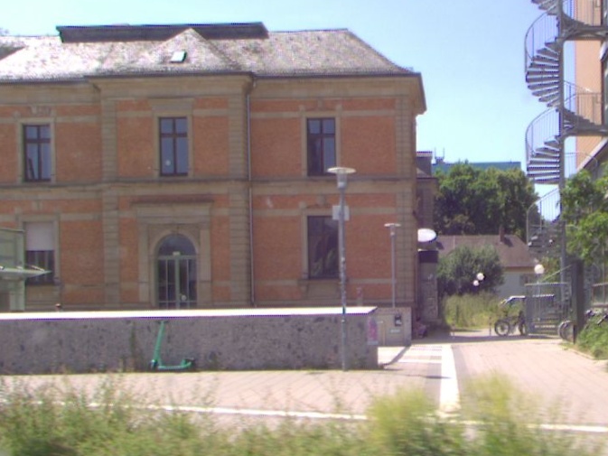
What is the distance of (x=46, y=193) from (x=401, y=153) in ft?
50.6

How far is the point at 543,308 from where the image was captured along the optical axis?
35143mm

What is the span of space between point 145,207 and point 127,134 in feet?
10.0

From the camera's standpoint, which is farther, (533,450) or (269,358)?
(269,358)

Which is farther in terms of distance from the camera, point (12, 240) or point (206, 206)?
point (206, 206)

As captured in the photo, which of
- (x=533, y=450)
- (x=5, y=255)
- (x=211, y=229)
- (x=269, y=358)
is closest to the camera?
(x=533, y=450)

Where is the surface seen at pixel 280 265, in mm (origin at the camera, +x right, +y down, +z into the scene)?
(-924, 1588, 38860)

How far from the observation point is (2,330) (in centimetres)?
2190

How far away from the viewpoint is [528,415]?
5073mm

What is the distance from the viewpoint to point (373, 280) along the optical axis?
3812 centimetres

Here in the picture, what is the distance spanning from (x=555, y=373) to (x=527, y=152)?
18.1 metres

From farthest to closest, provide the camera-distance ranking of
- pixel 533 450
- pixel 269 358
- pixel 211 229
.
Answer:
pixel 211 229 → pixel 269 358 → pixel 533 450

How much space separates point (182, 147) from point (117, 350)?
25.5 metres

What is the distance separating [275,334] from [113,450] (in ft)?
44.1

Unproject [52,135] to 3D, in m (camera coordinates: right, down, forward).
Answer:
(-10.55, -3.69, 40.99)

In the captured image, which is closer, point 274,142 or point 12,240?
point 12,240

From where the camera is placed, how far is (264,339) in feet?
65.4

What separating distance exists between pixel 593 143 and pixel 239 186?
50.0 feet

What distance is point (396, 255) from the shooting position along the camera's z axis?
125 feet

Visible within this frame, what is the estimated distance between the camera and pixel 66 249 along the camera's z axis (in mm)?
40511

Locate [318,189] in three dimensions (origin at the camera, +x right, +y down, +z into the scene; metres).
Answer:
(0.72, -1.57, 38.80)

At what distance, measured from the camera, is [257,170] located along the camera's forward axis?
3942 cm

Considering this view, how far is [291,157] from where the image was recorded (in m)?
39.2
